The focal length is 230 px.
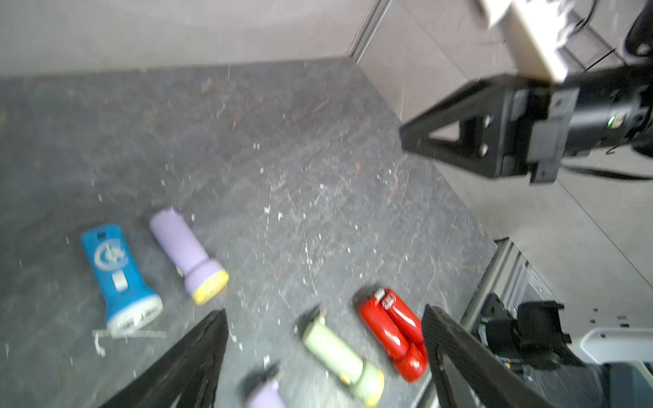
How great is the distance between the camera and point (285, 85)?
564 millimetres

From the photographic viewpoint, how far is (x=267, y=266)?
0.360m

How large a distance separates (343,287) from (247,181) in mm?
244

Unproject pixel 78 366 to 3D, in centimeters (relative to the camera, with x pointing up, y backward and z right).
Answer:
(-16.9, -23.9, -25.9)

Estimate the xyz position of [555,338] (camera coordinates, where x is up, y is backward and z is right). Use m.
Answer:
(-0.207, -0.350, 0.350)

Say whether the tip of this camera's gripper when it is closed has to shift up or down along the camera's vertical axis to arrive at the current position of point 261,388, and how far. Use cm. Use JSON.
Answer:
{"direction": "down", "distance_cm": 16.3}

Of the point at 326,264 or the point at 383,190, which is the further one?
the point at 383,190

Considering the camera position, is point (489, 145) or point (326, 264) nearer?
point (489, 145)

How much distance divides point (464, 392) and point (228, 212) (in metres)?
0.363

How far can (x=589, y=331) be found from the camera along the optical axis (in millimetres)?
325

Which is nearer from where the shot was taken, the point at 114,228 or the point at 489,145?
the point at 489,145

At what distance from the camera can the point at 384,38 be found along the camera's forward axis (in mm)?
718

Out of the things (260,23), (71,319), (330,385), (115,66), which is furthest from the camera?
(260,23)

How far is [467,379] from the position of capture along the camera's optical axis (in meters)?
0.067

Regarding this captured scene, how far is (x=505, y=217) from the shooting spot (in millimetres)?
658

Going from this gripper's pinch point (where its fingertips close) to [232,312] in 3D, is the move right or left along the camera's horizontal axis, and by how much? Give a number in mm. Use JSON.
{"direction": "left", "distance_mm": 129}

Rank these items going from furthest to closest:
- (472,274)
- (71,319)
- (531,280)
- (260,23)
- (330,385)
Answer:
1. (531,280)
2. (472,274)
3. (260,23)
4. (330,385)
5. (71,319)

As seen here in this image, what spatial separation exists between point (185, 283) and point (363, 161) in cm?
42.1

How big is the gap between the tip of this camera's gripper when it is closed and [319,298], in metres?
0.297

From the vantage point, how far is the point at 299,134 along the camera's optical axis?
513mm

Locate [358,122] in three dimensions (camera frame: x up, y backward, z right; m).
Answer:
(0.183, -0.619, 0.087)

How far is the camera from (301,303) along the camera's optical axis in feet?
1.171

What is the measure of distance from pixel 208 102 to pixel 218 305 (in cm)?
35.3

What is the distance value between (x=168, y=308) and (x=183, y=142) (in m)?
0.247

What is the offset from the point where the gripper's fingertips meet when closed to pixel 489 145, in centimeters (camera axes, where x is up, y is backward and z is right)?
(8.6, -8.1, 12.6)

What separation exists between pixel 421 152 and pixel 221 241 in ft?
0.994

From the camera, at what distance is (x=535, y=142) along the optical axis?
158 mm
